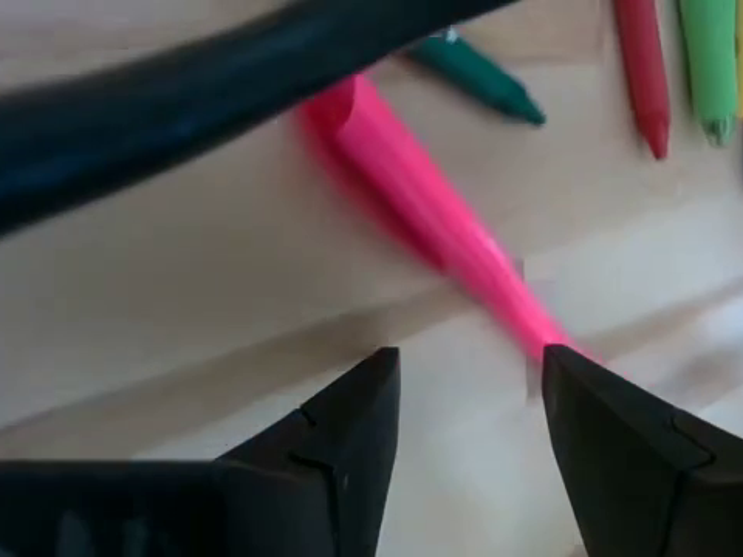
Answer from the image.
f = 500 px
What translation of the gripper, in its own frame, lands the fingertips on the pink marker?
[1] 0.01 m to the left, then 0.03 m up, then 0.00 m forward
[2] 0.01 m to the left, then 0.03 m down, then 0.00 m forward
1
